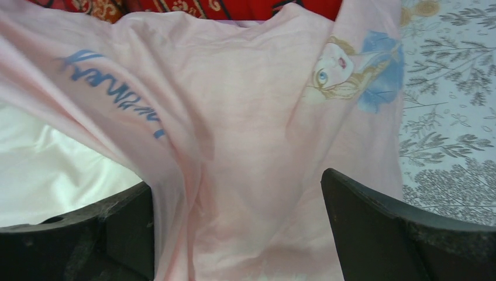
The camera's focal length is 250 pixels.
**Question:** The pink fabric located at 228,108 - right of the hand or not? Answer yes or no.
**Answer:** No.

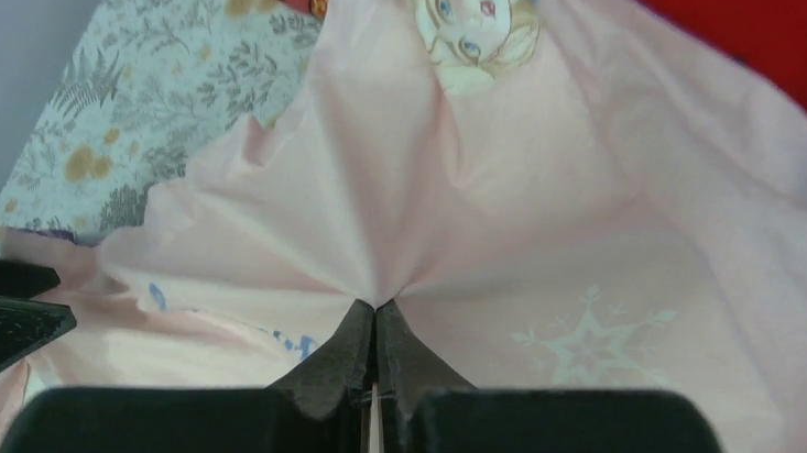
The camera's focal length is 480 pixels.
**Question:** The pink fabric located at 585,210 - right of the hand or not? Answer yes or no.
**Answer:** Yes.

